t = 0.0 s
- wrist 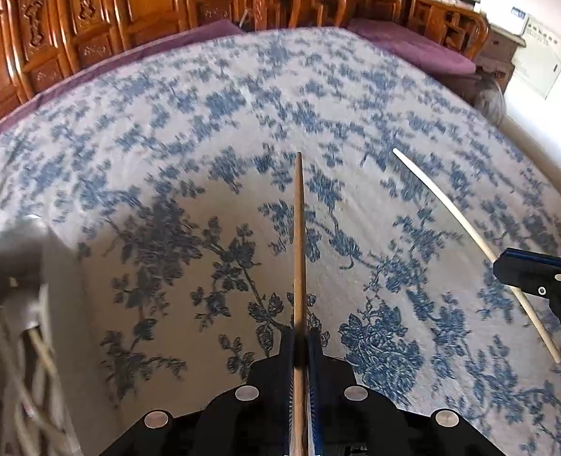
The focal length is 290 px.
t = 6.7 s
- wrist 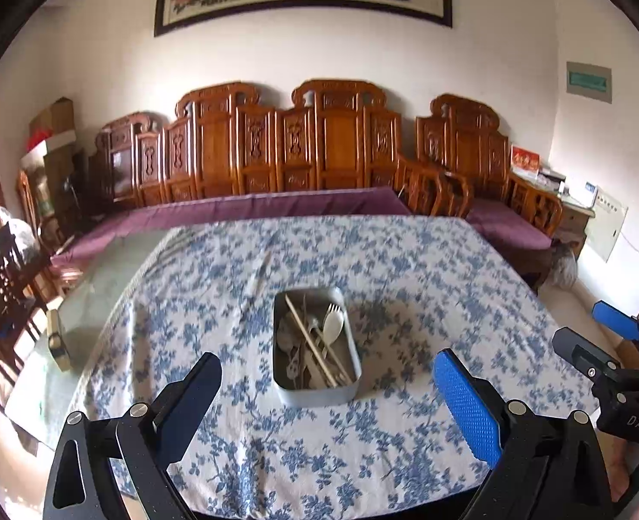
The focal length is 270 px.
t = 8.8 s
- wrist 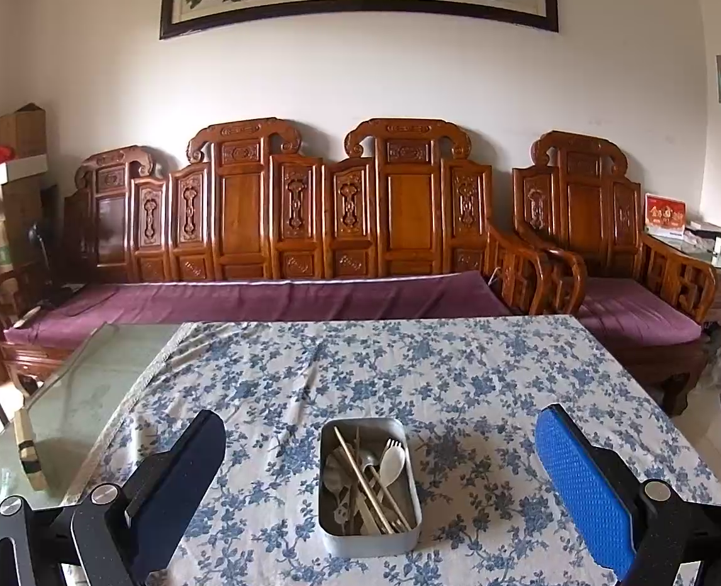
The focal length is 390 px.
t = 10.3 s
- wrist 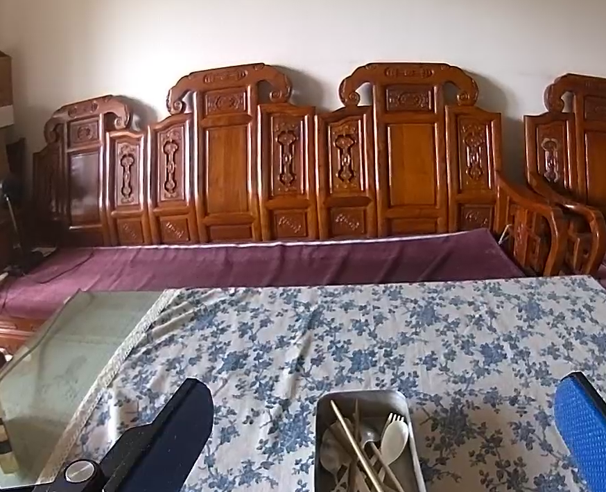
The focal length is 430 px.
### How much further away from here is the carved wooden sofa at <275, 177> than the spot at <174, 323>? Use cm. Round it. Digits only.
72

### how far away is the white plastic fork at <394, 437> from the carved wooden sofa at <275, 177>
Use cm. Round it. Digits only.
122

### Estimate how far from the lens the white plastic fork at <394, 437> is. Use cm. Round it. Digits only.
51

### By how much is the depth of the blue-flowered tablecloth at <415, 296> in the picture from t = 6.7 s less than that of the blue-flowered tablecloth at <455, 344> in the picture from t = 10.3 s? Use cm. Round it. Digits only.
18

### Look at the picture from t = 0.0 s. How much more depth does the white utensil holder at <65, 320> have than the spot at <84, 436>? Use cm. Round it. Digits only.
4

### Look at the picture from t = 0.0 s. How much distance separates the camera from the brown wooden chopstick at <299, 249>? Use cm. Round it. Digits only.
17

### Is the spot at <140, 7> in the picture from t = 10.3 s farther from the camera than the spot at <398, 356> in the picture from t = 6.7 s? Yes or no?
yes

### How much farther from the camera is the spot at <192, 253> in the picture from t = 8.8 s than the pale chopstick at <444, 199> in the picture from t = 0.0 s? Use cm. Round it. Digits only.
135

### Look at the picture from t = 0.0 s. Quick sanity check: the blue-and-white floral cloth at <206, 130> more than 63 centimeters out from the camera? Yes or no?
no

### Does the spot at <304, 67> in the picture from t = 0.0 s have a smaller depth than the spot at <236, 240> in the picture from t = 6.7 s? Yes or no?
yes

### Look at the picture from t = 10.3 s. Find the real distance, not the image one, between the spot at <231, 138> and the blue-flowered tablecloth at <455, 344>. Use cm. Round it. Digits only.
120

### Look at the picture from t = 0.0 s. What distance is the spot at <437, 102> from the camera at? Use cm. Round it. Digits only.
35

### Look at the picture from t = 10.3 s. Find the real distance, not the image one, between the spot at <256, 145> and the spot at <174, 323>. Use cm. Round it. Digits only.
90

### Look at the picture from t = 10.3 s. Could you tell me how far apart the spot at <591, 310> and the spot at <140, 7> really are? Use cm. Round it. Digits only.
192

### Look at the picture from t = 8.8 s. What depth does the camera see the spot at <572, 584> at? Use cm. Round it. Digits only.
31

